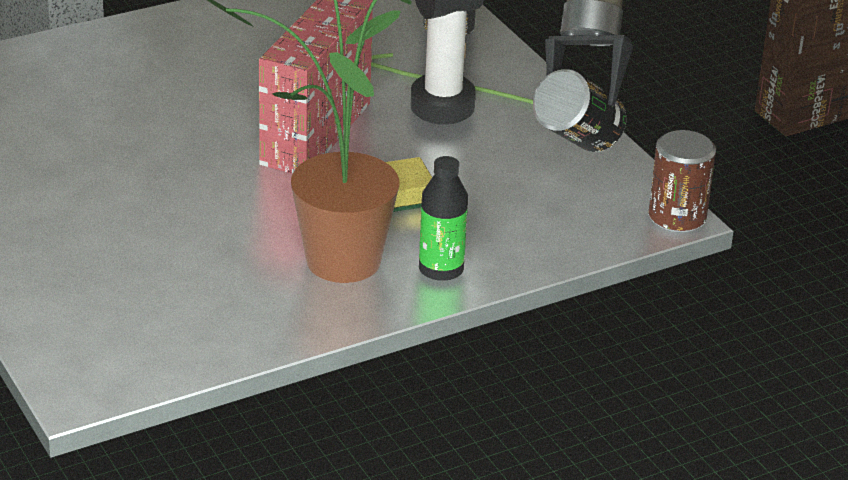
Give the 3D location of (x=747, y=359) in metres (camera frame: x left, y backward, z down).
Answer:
(-0.599, -4.100, 0.221)

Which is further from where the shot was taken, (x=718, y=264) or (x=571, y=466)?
(x=718, y=264)

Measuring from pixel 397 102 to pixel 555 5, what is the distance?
2.204 metres

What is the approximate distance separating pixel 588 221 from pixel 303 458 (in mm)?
1183

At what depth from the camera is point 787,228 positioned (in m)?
4.451

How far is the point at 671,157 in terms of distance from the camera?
272.6 centimetres

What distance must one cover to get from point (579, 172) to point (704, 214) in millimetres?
191

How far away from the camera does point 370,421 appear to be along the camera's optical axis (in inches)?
154.14

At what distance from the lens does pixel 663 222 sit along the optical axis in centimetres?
277.9

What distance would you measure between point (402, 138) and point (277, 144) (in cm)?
18.6

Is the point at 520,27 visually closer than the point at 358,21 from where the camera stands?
No

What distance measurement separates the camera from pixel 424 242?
266.3cm

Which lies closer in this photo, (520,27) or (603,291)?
(603,291)

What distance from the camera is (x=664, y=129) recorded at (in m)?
4.736

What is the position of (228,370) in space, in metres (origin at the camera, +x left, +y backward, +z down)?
(0.223, -2.527, 0.149)

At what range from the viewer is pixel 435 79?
9.671ft

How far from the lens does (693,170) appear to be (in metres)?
2.726
